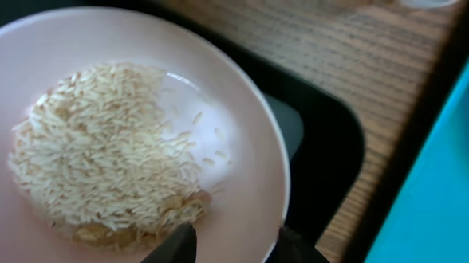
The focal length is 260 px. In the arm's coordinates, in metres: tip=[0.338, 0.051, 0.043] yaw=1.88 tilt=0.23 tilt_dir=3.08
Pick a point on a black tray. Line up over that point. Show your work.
Black tray: pixel (318, 155)
Spot straight below the gripper: (231, 201)
Gap right in the picture ~ 0.048 m
Gap up in the picture ~ 0.017 m
Picture right, in the arm's axes = (cos(yaw), sin(yaw)) = (cos(1.88), sin(1.88)) = (-0.304, 0.953)
Picture up, in the arm's axes = (-sin(yaw), cos(yaw)) = (-0.953, -0.304)
Move = gap right * picture right + gap up * picture up = 0.048 * (-0.304, 0.953) + 0.017 * (-0.953, -0.304) = (-0.031, 0.041) m
Target = tip + move = (0.338, 0.051) + (-0.031, 0.041) = (0.307, 0.092) m
Length of the move = sqrt((-0.031)**2 + 0.041**2) = 0.051 m
Lined up before the move (within 0.02 m)? 0.051 >= 0.02, so no
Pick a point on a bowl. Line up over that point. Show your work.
Bowl: pixel (61, 41)
Spot straight below the gripper: (231, 201)
Gap right in the picture ~ -0.067 m
Gap up in the picture ~ 0.070 m
Picture right, in the arm's axes = (cos(yaw), sin(yaw)) = (cos(1.88), sin(1.88)) = (-0.304, 0.953)
Picture up, in the arm's axes = (-sin(yaw), cos(yaw)) = (-0.953, -0.304)
Move = gap right * picture right + gap up * picture up = -0.067 * (-0.304, 0.953) + 0.070 * (-0.953, -0.304) = (-0.046, -0.085) m
Target = tip + move = (0.338, 0.051) + (-0.046, -0.085) = (0.292, -0.034) m
Length of the move = sqrt((-0.046)**2 + (-0.085)**2) = 0.097 m
Lined up before the move (within 0.02 m)? 0.097 >= 0.02, so no
